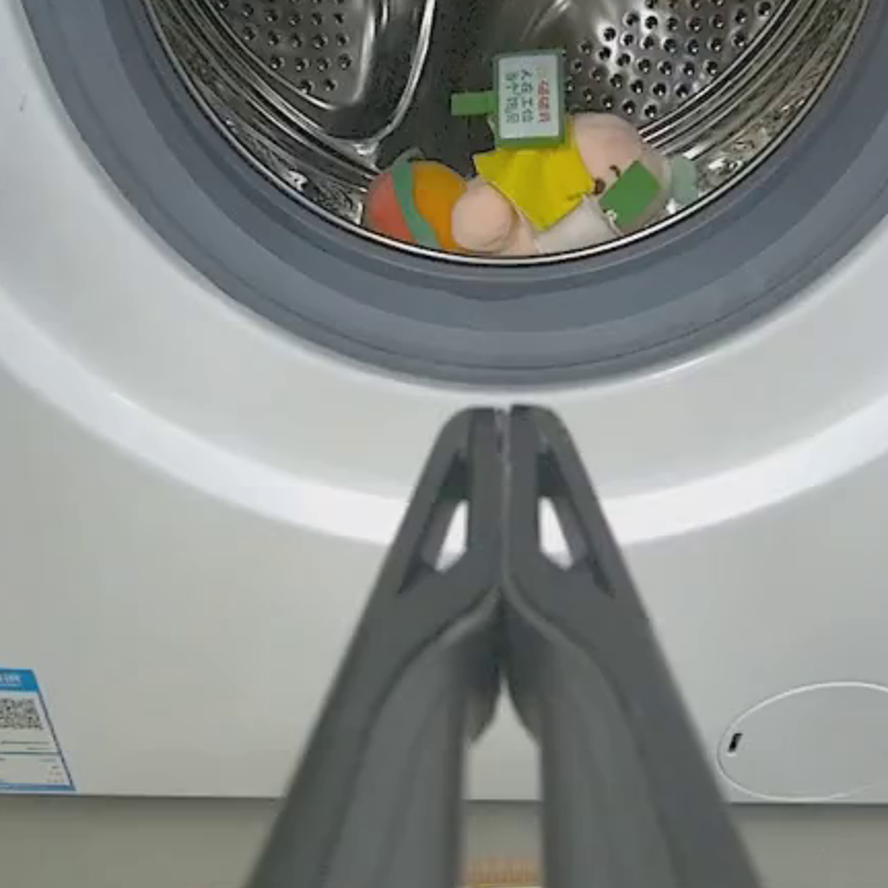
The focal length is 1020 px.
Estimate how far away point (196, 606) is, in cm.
48.1
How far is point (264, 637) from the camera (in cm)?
49.7
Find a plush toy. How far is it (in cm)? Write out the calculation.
Position in the image: (565, 194)
Endpoints: (451, 234), (660, 152)
Apparent size = sqrt((660 - 451)**2 + (234 - 152)**2) = 225 px
True size ~ 12.2 cm
Distance = focal length * true size / apparent size = 1020 * 12.2 / 225 = 55.3 cm
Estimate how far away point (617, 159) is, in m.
0.535
